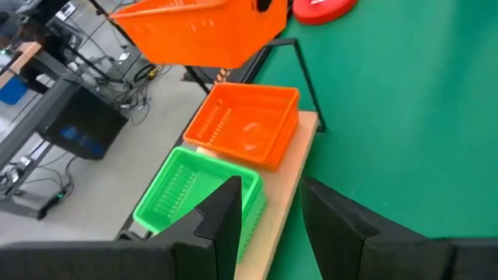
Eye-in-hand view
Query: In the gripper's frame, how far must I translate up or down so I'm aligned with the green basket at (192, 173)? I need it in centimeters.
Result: The up/down move of the end effector in its own frame that lines it up with the green basket at (192, 173) is 12.6 centimeters down.
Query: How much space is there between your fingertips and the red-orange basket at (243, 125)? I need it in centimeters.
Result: roughly 31.7 centimeters
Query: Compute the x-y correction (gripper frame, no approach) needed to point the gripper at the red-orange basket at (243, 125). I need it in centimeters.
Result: Move the gripper 2.5 centimeters left and 6.3 centimeters down.
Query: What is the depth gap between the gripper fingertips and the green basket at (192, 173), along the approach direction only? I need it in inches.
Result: The green basket at (192, 173) is 10.1 inches ahead.
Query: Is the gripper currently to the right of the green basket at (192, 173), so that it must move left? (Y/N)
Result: Y
